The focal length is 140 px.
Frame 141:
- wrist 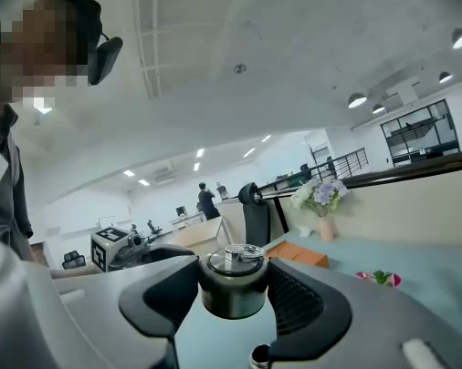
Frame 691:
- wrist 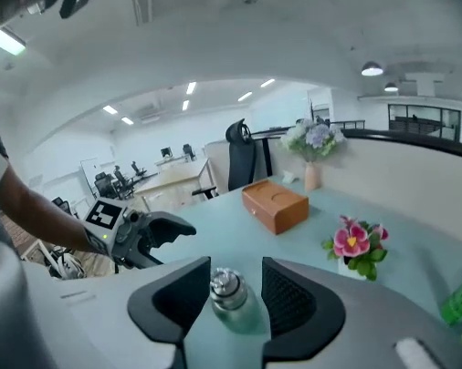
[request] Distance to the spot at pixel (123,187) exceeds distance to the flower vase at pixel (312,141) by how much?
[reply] 3.28 metres
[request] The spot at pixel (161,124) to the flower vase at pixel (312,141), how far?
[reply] 5.51 metres
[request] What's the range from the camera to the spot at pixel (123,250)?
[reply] 0.17 metres
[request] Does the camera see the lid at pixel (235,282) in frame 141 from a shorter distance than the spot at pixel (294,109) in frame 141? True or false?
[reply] true
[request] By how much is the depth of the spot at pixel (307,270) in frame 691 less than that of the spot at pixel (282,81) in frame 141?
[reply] 2.81 metres
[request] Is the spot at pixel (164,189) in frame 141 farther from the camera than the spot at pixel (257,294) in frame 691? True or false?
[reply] true
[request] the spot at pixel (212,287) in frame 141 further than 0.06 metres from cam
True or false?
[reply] true
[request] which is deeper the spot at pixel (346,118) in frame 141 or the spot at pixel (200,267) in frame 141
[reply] the spot at pixel (346,118) in frame 141
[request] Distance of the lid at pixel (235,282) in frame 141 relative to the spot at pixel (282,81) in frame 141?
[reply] 4.07 metres
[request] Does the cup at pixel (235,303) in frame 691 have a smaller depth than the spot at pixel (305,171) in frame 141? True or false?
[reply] true
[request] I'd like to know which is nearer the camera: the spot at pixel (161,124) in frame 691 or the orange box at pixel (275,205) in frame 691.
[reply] the orange box at pixel (275,205) in frame 691
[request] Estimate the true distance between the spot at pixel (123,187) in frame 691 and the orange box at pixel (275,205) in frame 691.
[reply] 4.89 metres
